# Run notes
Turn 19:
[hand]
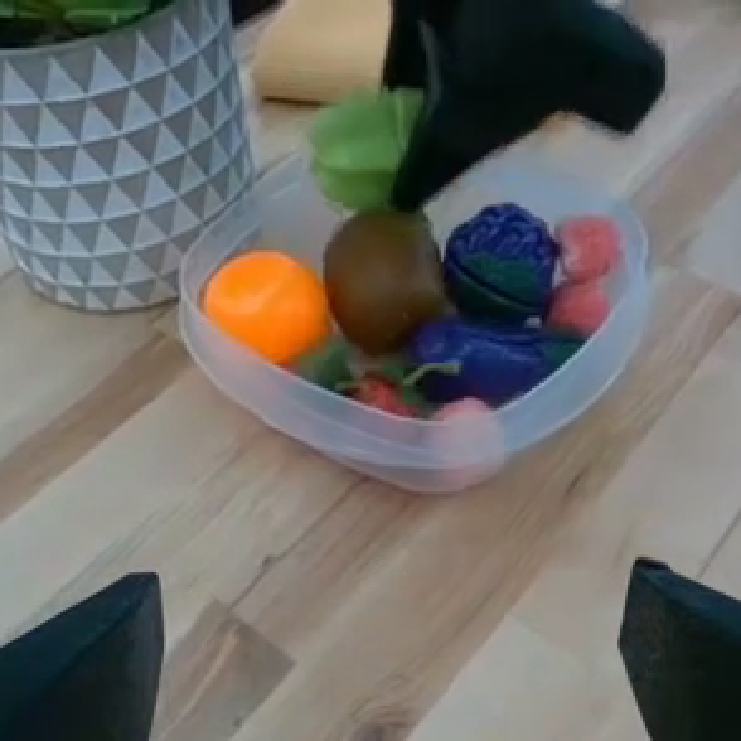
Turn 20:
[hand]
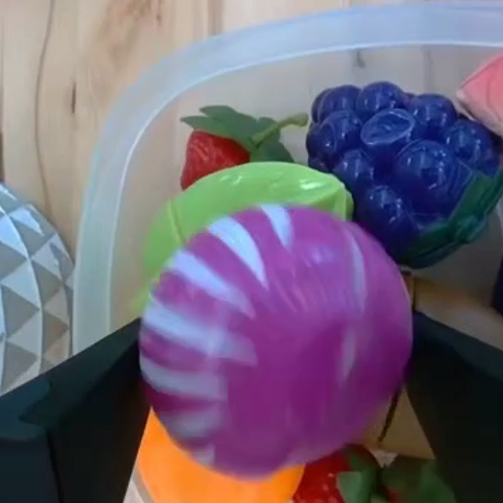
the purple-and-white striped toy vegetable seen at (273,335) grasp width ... 2.1 inches
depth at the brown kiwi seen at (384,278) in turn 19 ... 12.4 inches
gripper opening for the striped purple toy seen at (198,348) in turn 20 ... 2.0 inches
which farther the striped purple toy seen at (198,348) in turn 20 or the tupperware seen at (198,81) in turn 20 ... The tupperware
